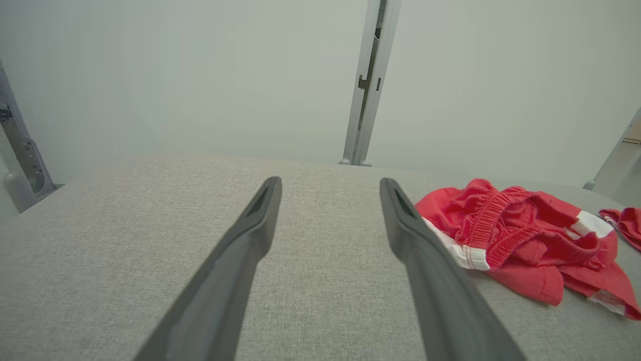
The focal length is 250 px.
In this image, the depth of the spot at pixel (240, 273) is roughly 6.9 cm.
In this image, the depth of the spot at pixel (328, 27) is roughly 63.2 cm.
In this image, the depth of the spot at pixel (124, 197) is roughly 31.7 cm.
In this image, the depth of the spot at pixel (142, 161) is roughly 41.3 cm.
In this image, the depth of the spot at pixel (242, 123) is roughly 73.9 cm.
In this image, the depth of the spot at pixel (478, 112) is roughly 75.8 cm.
